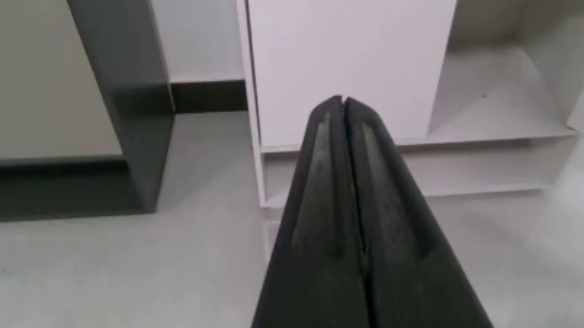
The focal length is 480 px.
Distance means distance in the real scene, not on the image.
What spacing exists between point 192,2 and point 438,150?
50.9 cm

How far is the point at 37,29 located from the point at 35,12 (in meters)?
0.022

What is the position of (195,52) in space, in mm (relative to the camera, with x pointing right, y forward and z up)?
(-185, 893, 213)

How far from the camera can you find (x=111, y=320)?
0.681 metres

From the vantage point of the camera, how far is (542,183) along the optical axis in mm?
781

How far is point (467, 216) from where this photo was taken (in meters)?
0.782

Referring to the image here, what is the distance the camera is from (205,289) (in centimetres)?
70.5

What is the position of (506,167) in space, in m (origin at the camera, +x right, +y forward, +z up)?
(0.367, 0.797, -0.006)

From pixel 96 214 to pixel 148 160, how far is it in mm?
123

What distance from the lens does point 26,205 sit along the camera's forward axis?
2.597ft

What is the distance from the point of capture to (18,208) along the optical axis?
78.9 cm

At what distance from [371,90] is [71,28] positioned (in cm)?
38.1

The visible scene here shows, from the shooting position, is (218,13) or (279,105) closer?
(279,105)

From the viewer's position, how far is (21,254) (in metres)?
0.750

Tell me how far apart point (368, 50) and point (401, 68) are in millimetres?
55

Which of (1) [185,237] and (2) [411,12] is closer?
(2) [411,12]

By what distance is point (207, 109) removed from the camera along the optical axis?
98.3 centimetres

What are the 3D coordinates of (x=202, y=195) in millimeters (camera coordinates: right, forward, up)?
(-156, 831, -53)

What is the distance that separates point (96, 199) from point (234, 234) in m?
0.239

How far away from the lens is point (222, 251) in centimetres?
74.7
